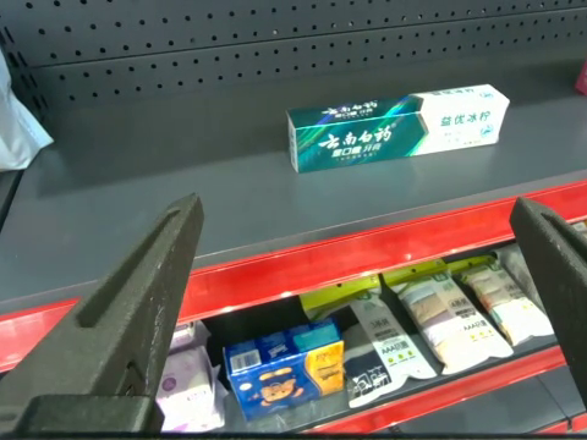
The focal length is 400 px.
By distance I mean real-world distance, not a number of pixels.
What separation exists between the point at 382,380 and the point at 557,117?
0.44 m

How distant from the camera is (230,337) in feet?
2.44

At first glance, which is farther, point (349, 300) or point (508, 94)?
point (349, 300)

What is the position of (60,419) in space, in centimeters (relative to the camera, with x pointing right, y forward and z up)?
(-3.5, 6.5, -3.1)

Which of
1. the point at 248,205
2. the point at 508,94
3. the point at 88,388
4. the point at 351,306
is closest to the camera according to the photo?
the point at 88,388

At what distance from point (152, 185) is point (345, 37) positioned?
1.069 feet

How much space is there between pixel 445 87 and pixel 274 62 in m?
0.23

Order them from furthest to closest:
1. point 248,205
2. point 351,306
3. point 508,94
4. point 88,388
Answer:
point 351,306
point 508,94
point 248,205
point 88,388

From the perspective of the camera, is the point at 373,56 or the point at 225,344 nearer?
the point at 373,56

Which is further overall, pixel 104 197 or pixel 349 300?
pixel 349 300

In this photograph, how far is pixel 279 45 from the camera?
1.726ft

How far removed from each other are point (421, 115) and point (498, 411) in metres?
0.94

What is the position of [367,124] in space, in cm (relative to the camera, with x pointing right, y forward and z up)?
(7.0, 36.7, 8.9)

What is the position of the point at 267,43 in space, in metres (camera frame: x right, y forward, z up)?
(-0.031, 0.521, 0.226)

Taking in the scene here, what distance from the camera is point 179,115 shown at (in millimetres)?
497

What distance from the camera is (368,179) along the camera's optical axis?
375 millimetres

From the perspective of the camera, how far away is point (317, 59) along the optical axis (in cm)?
54.6

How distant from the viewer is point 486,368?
25.37 inches

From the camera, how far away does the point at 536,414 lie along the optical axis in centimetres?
95.8

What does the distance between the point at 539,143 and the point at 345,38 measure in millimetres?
284

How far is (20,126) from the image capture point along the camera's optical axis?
0.44 m

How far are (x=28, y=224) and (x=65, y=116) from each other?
202mm

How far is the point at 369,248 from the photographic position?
332mm
